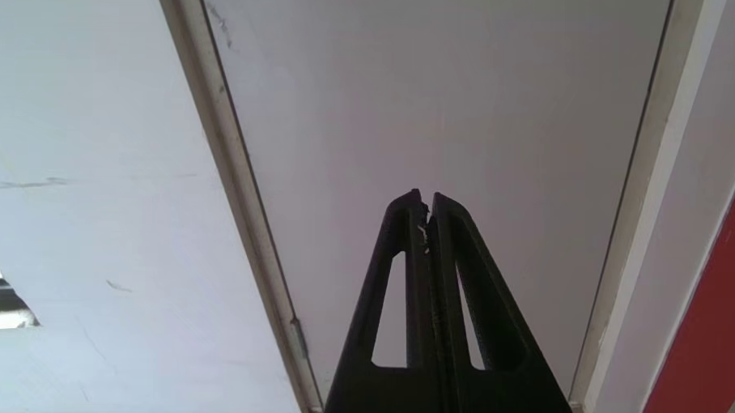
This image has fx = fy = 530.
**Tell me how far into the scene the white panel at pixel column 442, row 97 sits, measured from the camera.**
~25 inches

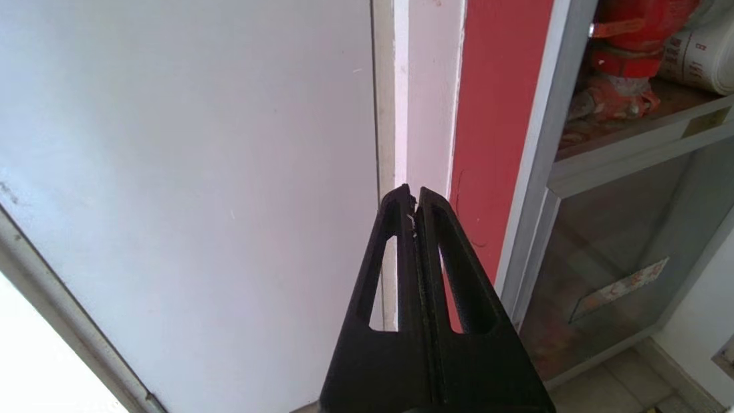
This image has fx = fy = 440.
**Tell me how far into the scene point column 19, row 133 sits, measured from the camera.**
~20 inches

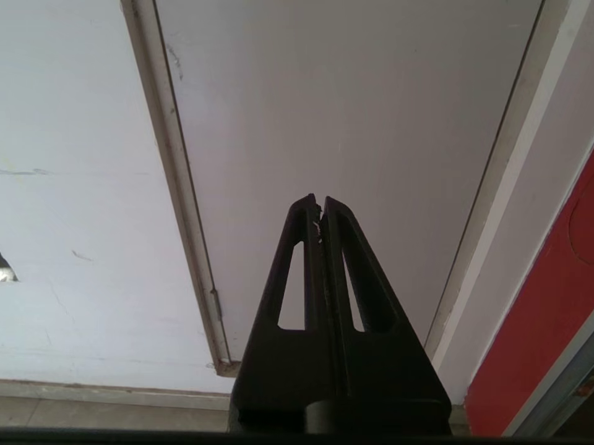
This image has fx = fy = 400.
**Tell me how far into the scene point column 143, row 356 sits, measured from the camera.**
~41 inches

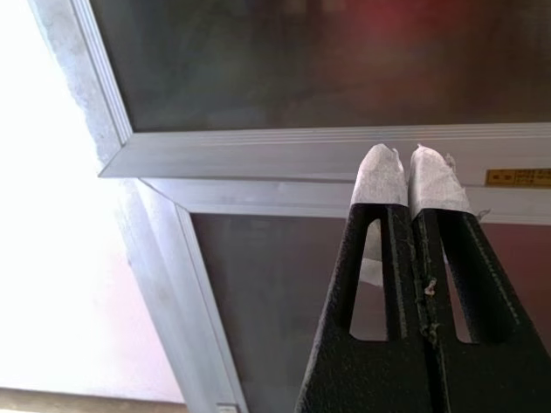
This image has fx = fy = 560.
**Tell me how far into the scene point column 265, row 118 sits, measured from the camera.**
~15 inches

